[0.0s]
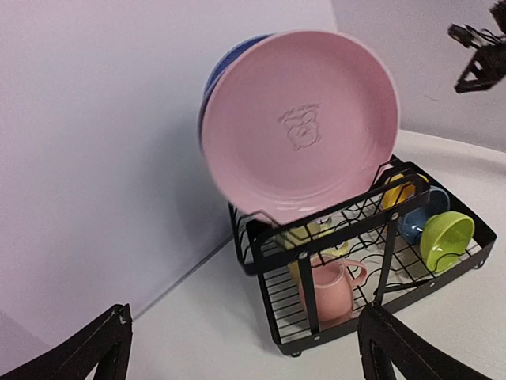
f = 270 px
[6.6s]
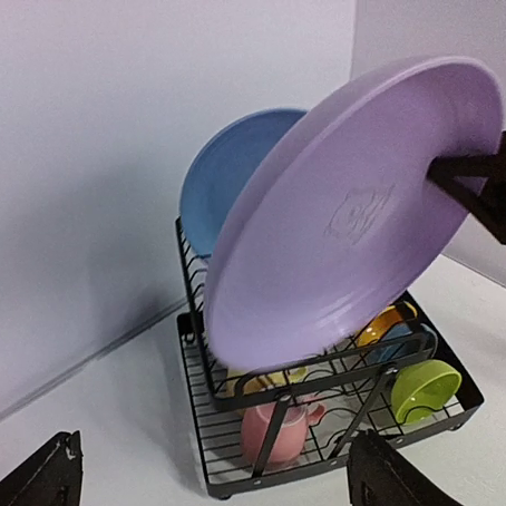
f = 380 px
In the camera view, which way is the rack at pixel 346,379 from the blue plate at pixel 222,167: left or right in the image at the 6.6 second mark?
right
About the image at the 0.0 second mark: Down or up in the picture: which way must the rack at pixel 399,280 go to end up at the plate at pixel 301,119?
up
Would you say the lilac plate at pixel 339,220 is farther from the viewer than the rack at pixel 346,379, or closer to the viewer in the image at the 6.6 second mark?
closer
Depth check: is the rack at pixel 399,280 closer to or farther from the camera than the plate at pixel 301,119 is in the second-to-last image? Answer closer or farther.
farther
